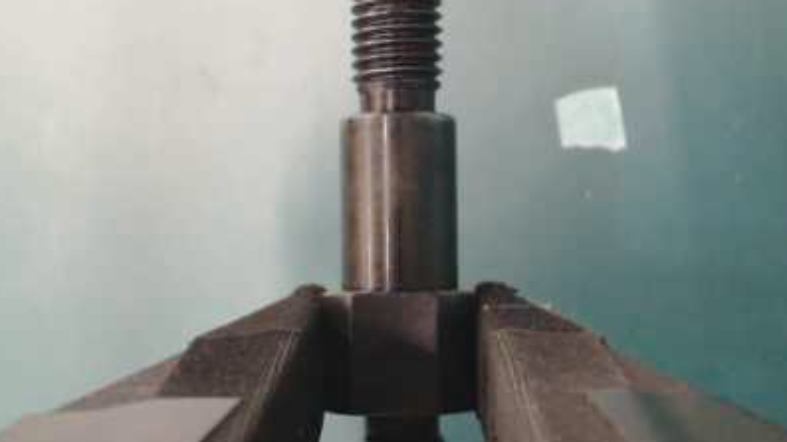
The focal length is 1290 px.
**Between the shaft seen at (397, 207) and the tiny scrap seen at (591, 117), what's the distance?**
0.109 meters.

**open gripper how much for the tiny scrap?**
0.013 meters.

**Please report the distance between the lens and the tiny scrap.**
0.253 meters.

